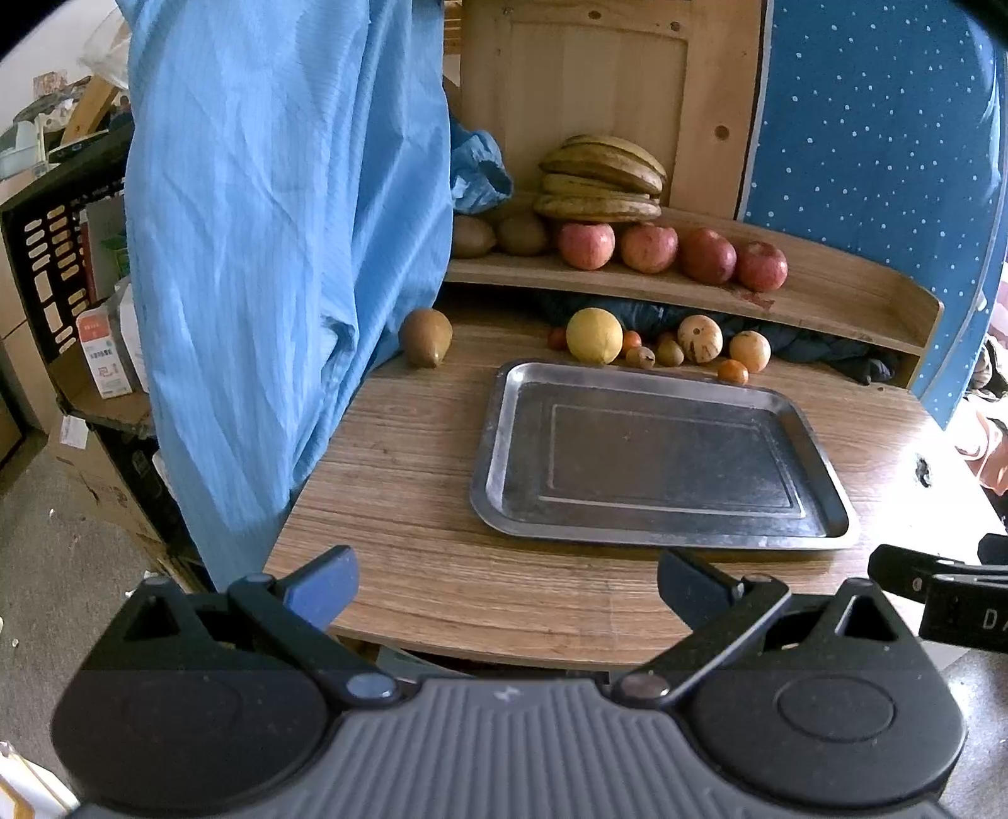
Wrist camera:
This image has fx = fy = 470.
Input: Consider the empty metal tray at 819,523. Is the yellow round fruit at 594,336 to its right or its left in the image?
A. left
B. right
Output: A.
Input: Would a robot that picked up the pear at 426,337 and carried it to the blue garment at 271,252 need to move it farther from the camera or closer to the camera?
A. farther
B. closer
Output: B.
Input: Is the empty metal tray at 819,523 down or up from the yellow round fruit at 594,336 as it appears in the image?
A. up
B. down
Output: B.
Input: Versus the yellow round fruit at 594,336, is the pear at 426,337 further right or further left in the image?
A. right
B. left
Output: B.
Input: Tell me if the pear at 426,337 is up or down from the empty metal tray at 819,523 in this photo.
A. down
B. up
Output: B.
